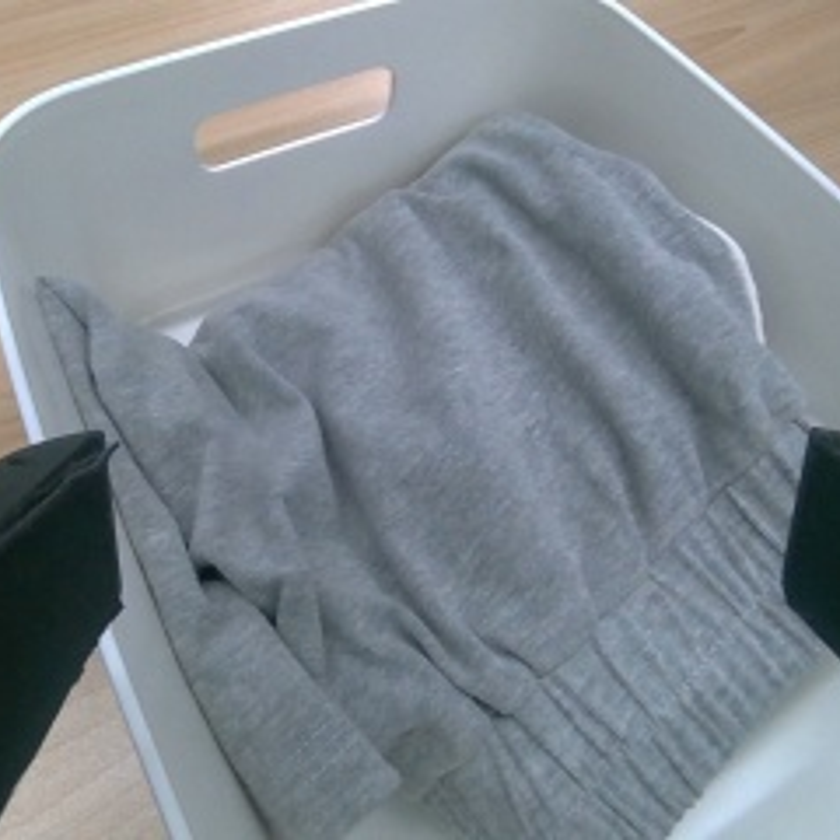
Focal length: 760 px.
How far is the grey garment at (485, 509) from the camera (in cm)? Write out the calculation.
Physical size ≈ 16.5 cm
Opposite edges: (164, 625), (800, 397)
Apparent size = √((800 - 164)² + (625 - 397)²) = 676 px
Distance = focal length × physical size / apparent size = 760 × 16.5 / 676 = 18.6 cm
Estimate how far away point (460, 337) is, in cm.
22.6
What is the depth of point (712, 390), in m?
0.198
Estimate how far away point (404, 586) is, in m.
0.188
